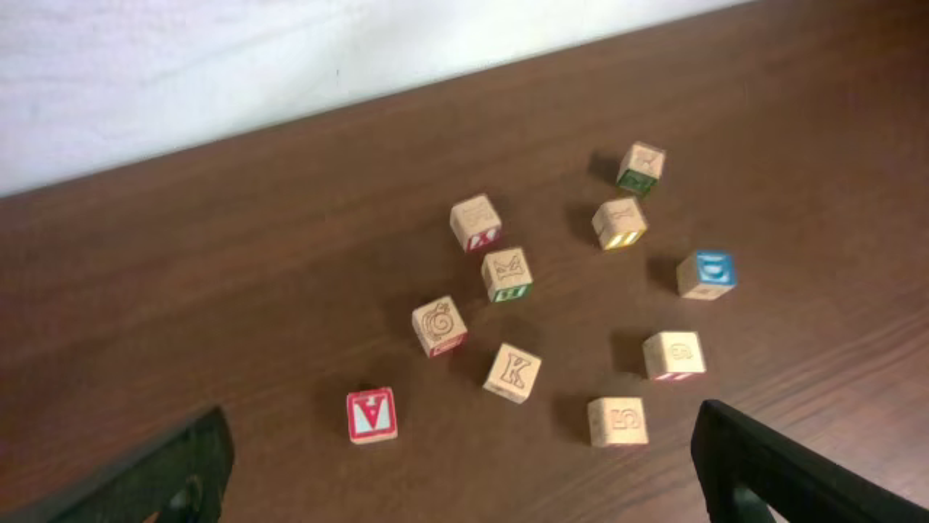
From the camera's view, to which side is the pale wooden block at x=620, y=225 displaced from the gripper, right or left?
Answer: right
To centre the cube at x=614, y=413, which direction would be productive to pan, right or left?
Answer: right
To keep the pale wooden block at x=620, y=225 in the shot while discarding one half, right or left, which half goes?
Answer: left
Suppose the gripper picks items starting from the bottom of the frame and working up. Which of the cube at x=614, y=413 or the pale wooden block at x=620, y=225 does it pick second?
Answer: the pale wooden block
